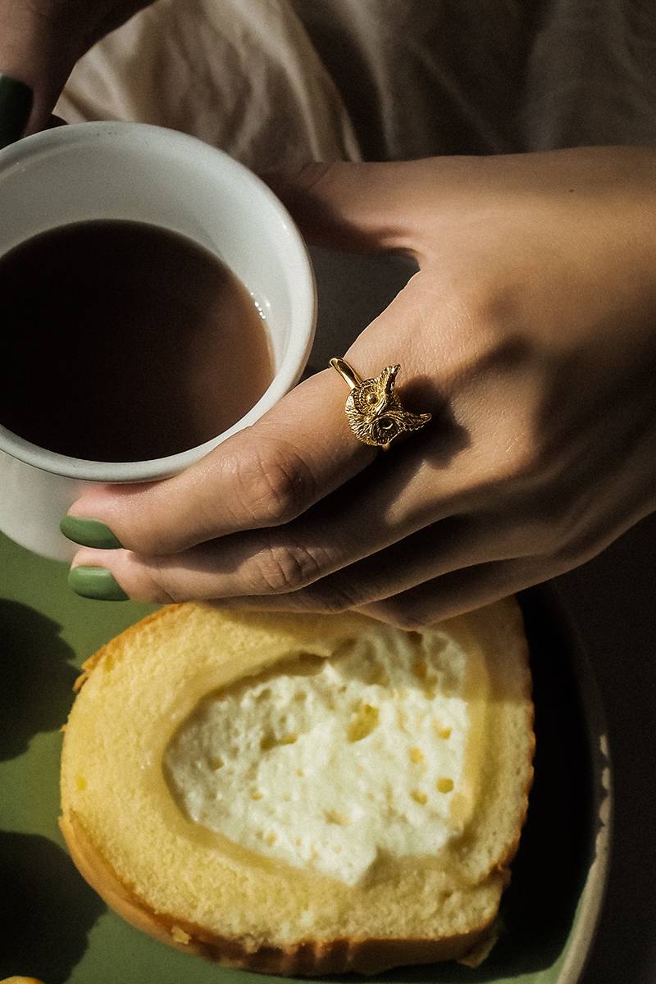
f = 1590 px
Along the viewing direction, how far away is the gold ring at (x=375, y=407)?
268 mm
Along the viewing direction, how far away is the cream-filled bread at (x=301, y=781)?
335 mm
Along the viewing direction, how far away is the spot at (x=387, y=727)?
343 mm
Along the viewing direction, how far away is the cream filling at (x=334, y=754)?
337 mm
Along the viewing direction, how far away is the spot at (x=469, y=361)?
275 mm
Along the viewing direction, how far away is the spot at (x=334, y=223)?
315 mm
